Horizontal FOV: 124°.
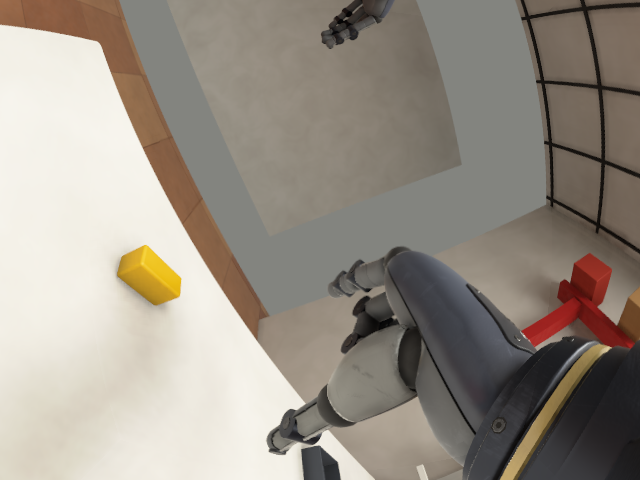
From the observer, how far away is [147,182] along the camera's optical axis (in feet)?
1.007

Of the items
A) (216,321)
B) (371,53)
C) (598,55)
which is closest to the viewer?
(216,321)

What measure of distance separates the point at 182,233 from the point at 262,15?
4.066 meters

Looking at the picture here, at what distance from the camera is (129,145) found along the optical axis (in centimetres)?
28.4

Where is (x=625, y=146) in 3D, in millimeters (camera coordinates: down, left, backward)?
(-683, -2233, -1244)

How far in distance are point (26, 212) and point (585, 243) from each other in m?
3.036

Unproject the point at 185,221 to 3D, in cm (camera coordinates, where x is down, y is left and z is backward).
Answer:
(-13.2, 96.3, -196.5)

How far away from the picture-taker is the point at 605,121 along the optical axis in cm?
135.3

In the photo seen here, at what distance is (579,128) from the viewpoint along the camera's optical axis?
65.54 inches

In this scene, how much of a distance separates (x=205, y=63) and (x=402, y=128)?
292.9cm

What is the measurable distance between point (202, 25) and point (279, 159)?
225.6 cm

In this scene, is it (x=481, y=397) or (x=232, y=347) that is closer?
(x=481, y=397)

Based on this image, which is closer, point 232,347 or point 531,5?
point 232,347

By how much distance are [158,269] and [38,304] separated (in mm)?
113

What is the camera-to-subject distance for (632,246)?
1409mm

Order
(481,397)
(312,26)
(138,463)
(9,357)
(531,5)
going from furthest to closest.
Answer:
(312,26) > (531,5) > (138,463) > (9,357) > (481,397)

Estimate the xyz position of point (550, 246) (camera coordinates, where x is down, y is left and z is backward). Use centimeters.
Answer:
(5.6, -200.3, -202.4)

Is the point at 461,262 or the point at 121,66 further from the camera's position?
the point at 461,262

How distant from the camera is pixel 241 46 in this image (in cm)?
324.4

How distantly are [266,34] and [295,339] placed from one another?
367.7cm

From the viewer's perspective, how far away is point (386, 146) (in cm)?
408.7

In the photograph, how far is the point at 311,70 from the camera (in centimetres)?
350.7

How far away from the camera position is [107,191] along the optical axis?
22.8 cm
